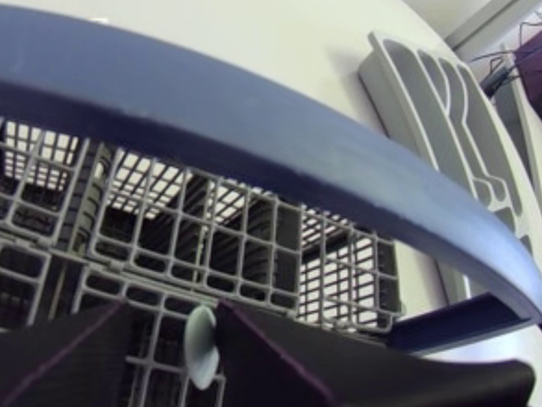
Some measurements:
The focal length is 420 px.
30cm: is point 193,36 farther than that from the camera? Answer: yes
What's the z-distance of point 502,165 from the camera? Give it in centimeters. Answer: 60.4cm
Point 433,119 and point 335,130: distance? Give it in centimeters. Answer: 48.9cm
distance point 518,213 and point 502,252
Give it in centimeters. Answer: 59.2cm
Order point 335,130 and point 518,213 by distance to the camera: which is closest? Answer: point 335,130
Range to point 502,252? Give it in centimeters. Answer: 9.3cm
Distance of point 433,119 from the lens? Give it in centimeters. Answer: 50.4cm
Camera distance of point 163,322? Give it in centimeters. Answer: 14.5cm
